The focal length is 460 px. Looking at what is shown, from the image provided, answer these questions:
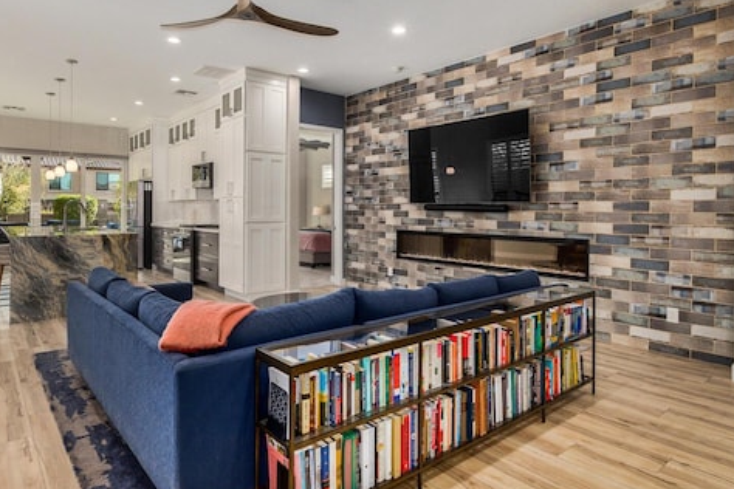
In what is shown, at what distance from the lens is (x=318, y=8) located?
12.6 ft

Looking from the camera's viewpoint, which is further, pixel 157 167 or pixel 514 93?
pixel 157 167

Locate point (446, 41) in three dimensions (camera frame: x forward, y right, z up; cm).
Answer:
(474, 81, 211)

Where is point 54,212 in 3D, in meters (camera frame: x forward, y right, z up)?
(8.79, -6.26, 0.64)

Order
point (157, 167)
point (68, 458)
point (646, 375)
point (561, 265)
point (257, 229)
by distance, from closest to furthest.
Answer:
point (68, 458), point (646, 375), point (561, 265), point (257, 229), point (157, 167)

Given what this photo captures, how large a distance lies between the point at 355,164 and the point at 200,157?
2460mm

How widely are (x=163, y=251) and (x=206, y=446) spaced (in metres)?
7.07

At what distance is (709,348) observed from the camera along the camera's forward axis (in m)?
3.88

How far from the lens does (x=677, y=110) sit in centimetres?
391

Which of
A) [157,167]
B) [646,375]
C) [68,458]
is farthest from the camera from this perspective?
[157,167]

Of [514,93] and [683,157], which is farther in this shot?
[514,93]

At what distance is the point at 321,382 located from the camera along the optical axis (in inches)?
67.3

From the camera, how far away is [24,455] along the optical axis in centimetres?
217

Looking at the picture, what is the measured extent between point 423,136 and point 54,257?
4.43m

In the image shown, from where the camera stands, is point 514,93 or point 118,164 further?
point 118,164

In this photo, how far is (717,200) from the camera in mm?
3751

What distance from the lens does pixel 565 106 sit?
458cm

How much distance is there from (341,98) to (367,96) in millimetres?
520

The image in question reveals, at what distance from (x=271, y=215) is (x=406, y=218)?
1.77 meters

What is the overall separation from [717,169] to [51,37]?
6.01 m

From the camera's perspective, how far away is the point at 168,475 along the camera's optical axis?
169 centimetres

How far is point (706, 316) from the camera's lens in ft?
12.7

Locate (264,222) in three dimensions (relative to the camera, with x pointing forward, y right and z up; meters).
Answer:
(5.82, -1.33, 0.29)
